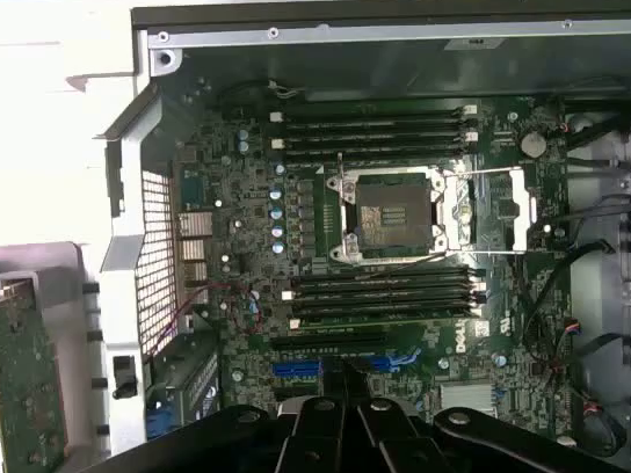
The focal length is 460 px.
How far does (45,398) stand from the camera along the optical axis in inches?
13.44

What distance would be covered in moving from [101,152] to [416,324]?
0.258 meters

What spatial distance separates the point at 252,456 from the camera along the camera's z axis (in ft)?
0.316

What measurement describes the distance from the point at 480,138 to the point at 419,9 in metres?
0.176

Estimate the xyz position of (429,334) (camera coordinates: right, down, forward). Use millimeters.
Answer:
(91, 78, 365)

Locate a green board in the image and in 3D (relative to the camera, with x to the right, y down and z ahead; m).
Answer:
(21,393), at (-0.203, 0.109, 0.317)

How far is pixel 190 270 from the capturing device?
342mm

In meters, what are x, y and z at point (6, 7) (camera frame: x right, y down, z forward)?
(-0.252, -0.187, 0.370)

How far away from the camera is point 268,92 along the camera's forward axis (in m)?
0.322

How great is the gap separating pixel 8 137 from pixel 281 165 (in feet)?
0.747

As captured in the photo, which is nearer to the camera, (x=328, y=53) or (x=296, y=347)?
(x=328, y=53)

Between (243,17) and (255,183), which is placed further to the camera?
(255,183)

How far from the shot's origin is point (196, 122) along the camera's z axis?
0.300m

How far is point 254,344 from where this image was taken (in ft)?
1.193

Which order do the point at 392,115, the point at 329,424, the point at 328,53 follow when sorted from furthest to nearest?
the point at 392,115 → the point at 328,53 → the point at 329,424

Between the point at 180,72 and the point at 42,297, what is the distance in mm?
222

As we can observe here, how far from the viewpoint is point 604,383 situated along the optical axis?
38.3 cm

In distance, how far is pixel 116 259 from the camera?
0.700 feet
